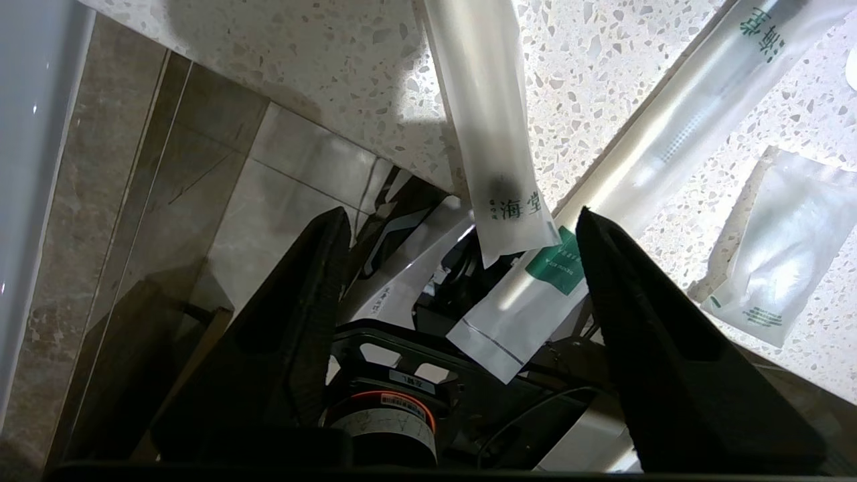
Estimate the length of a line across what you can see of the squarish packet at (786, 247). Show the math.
Actual size ≈ 8.8 cm
Opposite edges: (746, 331), (826, 165)
Size in the image = sqrt((826 - 746)^2 + (331 - 165)^2) = 184 px
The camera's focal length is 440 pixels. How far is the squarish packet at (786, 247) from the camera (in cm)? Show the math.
Depth = focal length * actual size / size in the image = 440 * 8.8 / 184 = 21.0 cm
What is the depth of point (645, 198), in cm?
20.5
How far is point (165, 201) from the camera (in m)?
0.59
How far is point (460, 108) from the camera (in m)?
0.18
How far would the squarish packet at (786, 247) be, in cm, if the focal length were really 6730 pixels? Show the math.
Depth = focal length * actual size / size in the image = 6730 * 8.8 / 184 = 321.9 cm
